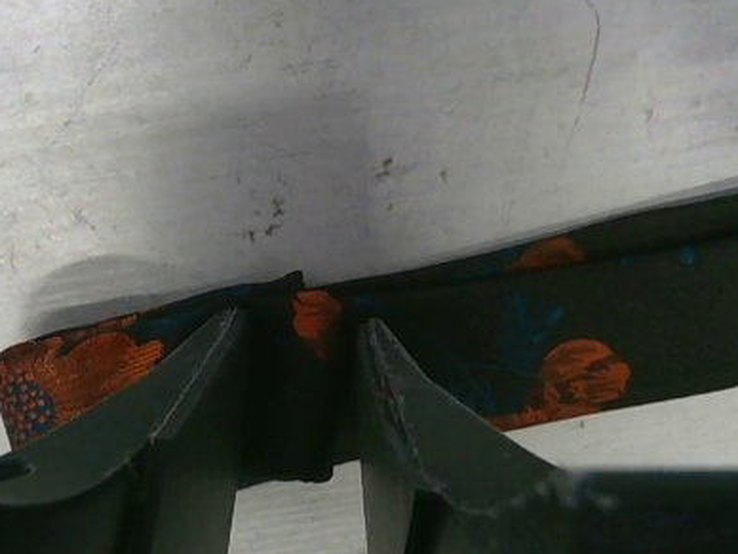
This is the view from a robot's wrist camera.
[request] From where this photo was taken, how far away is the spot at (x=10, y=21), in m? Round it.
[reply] Maybe 0.13 m.
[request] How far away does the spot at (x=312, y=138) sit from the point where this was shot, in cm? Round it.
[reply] Estimated at 15 cm.
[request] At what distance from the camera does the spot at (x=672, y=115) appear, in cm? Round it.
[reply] Maybe 16 cm.
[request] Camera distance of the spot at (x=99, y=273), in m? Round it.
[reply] It's about 0.15 m away.
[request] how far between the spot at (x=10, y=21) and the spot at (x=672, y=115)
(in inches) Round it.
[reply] The distance is about 5 in.
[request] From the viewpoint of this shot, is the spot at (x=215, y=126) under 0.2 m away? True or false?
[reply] true
